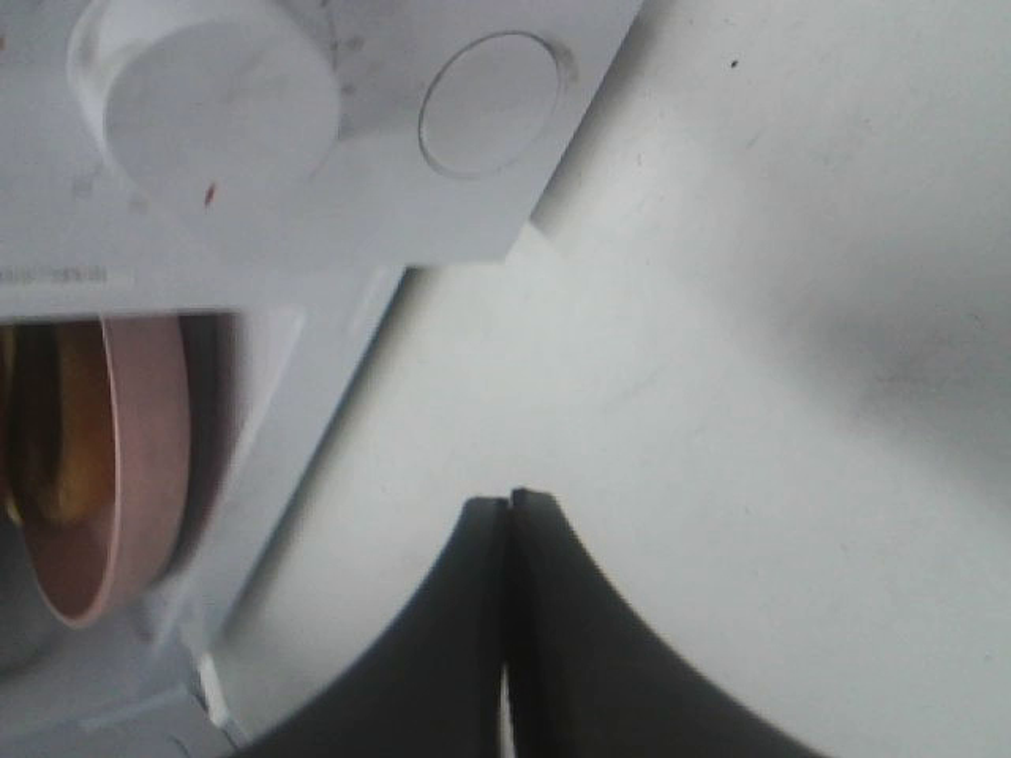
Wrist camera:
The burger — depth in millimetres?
336 mm
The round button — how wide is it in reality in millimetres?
34 mm
